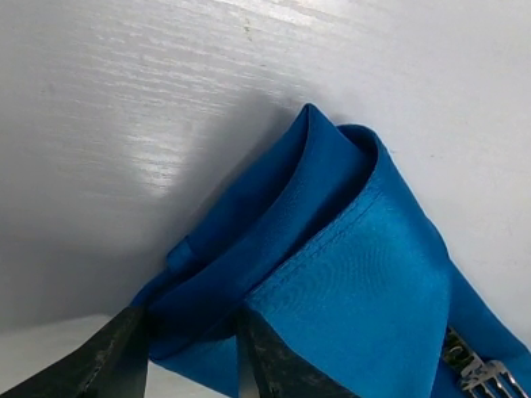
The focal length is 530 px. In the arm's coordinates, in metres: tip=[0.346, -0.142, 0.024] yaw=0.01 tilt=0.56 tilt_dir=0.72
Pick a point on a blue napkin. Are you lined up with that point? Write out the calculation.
Blue napkin: pixel (321, 241)
Going straight down, the gripper lands at: (191, 317)
Offset right in the picture ≈ 0.036 m
Offset up in the picture ≈ 0.020 m
Picture right, in the arm's axes = (cos(yaw), sin(yaw)) = (cos(0.01), sin(0.01)) = (1.000, 0.010)
Picture up, in the arm's axes = (-sin(yaw), cos(yaw)) = (-0.010, 1.000)
Move = offset right · picture right + offset up · picture up = 0.036 · (1.000, 0.010) + 0.020 · (-0.010, 1.000) = (0.036, 0.020) m
Target = tip + move = (0.346, -0.142) + (0.036, 0.020) = (0.382, -0.122) m
Distance to move = √(0.036² + 0.020²) = 0.041 m
Lined up (within 0.02 m)? 0.041 ≥ 0.02, so no
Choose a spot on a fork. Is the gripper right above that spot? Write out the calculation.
Fork: pixel (486, 383)
Going straight down, the gripper lands at: (191, 317)
Offset right in the picture ≈ 0.155 m
Offset up in the picture ≈ -0.095 m
Picture right, in the arm's axes = (cos(yaw), sin(yaw)) = (cos(0.01), sin(0.01)) = (1.000, 0.010)
Picture up, in the arm's axes = (-sin(yaw), cos(yaw)) = (-0.010, 1.000)
Move = offset right · picture right + offset up · picture up = 0.155 · (1.000, 0.010) + (-0.095) · (-0.010, 1.000) = (0.156, -0.093) m
Target = tip + move = (0.346, -0.142) + (0.156, -0.093) = (0.502, -0.235) m
Distance to move = √(0.156² + (-0.093)²) = 0.182 m
Lined up (within 0.02 m)? 0.182 ≥ 0.02, so no
